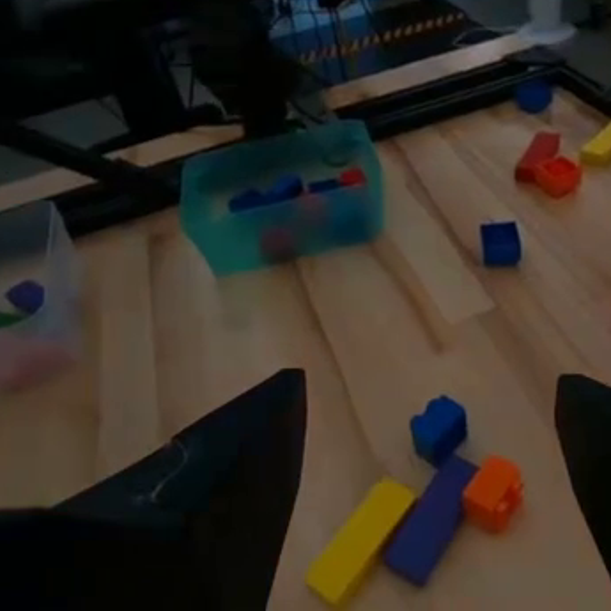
### Is pulling the yellow bar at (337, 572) to the left in the photo a way to move it away from the small blue block at (433, 523)?
1: no
2: yes
2

### Suppose the image is mirrored so that its left and right trade places. Is the small blue block at (433, 523) then on the left or right side?
1: right
2: left
2

